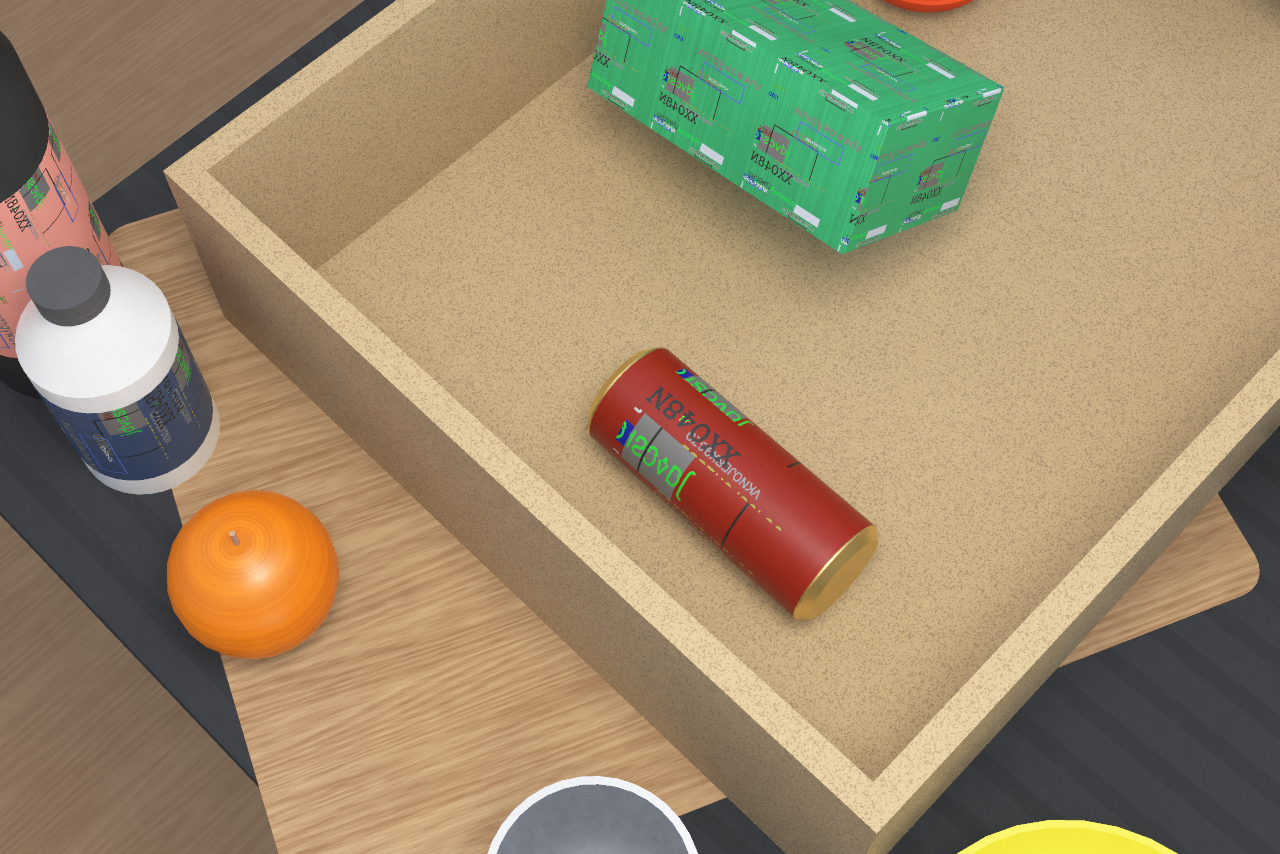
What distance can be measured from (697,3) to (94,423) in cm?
31.7

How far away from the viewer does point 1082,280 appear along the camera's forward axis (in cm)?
82.9

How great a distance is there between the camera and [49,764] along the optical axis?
1427mm

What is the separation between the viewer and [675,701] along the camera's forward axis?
0.67 metres

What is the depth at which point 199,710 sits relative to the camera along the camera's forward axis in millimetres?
731

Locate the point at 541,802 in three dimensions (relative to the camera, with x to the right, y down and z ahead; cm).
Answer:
(-3.6, 13.7, 61.5)

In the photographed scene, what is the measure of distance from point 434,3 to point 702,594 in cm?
29.1

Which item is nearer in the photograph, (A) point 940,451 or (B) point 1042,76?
(A) point 940,451

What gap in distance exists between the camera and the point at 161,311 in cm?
71.0

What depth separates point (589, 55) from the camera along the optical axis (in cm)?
89.3

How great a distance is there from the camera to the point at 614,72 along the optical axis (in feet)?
2.57

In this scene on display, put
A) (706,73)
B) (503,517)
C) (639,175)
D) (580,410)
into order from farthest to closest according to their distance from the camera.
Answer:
(639,175) > (580,410) > (706,73) > (503,517)

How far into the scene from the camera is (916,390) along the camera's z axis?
80.1 centimetres

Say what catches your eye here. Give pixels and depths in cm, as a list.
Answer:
- box [803, 107]: 71.4 cm
- can [732, 482]: 72.1 cm

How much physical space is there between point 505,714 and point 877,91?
0.31 metres

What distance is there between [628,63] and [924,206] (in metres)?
0.15

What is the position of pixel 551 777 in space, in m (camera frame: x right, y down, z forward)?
(-0.038, 0.149, 0.718)

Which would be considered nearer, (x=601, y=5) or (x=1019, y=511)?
(x=1019, y=511)
